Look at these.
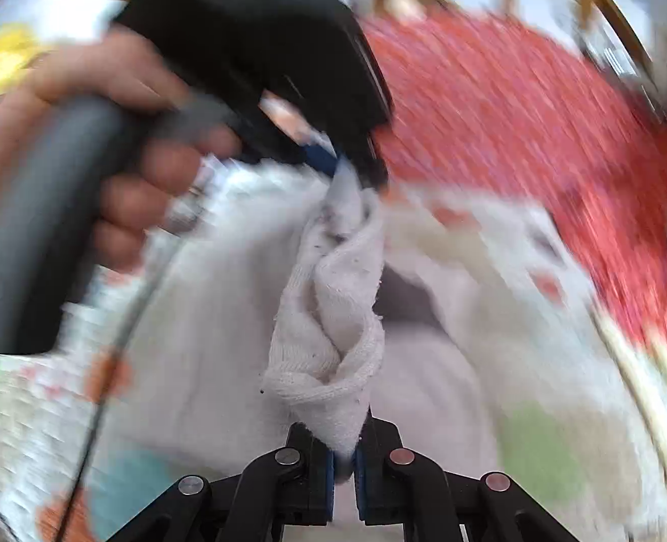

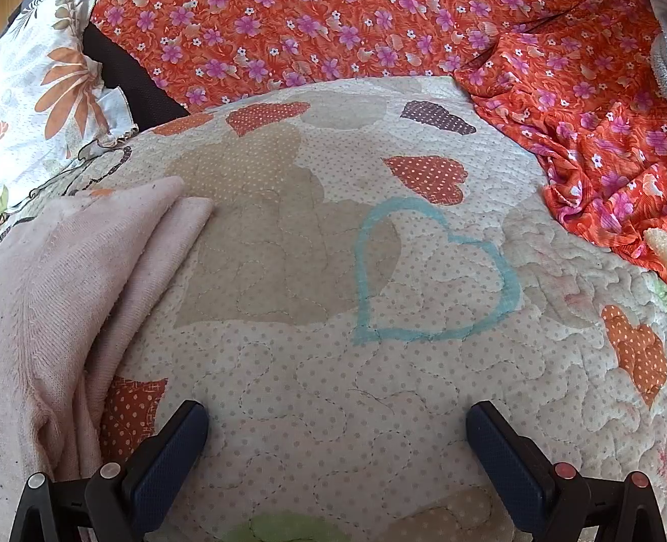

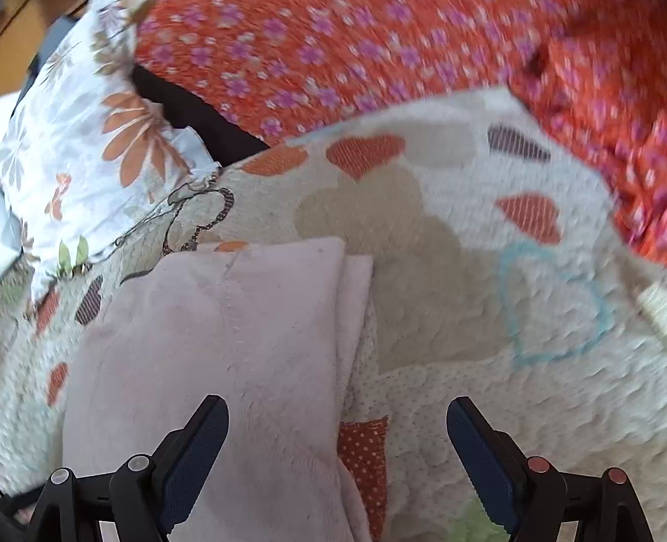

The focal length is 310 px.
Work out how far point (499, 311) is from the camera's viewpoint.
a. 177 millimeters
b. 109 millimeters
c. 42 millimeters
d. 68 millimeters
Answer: a.
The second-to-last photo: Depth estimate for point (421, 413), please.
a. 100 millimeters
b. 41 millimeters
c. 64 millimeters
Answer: a.
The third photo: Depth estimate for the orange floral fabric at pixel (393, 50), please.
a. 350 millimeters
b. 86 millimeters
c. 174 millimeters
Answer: a.
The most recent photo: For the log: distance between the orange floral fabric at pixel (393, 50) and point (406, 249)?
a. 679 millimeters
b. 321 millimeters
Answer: b.
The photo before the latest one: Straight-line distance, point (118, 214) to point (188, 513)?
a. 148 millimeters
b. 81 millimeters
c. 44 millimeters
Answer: a.
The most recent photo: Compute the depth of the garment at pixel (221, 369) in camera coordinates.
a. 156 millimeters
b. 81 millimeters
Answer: a.
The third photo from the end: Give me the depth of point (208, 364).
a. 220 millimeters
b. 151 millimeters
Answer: a.
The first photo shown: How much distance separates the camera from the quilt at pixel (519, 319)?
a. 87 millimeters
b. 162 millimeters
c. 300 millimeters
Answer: c.
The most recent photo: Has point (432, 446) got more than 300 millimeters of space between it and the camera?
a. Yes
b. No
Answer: b.
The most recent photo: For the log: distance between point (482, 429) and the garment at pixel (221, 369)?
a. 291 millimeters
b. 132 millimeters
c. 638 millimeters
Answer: b.
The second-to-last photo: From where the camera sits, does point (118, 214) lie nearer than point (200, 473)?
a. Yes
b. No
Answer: b.
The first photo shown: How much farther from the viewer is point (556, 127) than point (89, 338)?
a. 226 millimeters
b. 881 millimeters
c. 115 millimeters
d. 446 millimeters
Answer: a.
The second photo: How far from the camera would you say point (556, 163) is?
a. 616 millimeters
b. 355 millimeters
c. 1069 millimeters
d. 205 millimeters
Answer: d.
